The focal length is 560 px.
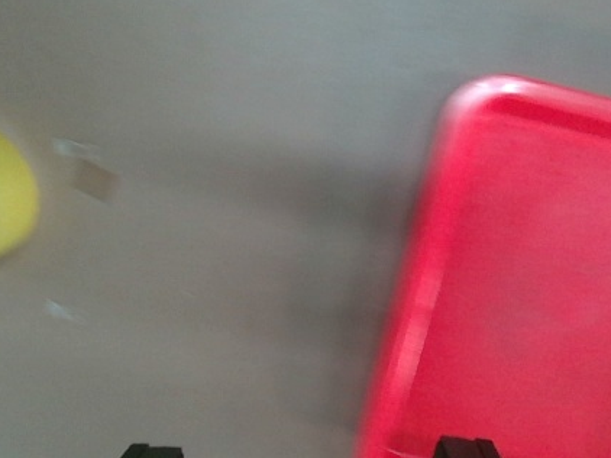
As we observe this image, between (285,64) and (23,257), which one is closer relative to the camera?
(285,64)

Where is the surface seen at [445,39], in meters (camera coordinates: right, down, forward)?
(0.095, -0.127, 0.383)

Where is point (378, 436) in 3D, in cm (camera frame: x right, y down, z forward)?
(5.7, 16.3, 42.5)

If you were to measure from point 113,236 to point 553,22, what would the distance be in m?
0.35

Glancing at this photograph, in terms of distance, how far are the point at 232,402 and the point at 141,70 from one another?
26.6 cm

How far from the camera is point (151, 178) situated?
0.43 m

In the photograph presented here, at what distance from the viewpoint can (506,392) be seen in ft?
1.42

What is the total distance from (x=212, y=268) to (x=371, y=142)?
155mm

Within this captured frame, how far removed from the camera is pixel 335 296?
1.420 feet

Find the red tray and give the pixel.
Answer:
(409, 358)

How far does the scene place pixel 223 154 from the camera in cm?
41.8

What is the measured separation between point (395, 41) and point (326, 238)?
146mm

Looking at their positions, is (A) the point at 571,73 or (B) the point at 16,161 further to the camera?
(B) the point at 16,161

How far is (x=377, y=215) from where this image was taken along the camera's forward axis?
41.5cm

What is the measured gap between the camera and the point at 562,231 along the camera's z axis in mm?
400

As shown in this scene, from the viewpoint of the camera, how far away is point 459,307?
16.57 inches

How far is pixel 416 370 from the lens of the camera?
0.44m

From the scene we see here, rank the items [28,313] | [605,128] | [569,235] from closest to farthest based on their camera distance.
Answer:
[605,128] < [569,235] < [28,313]
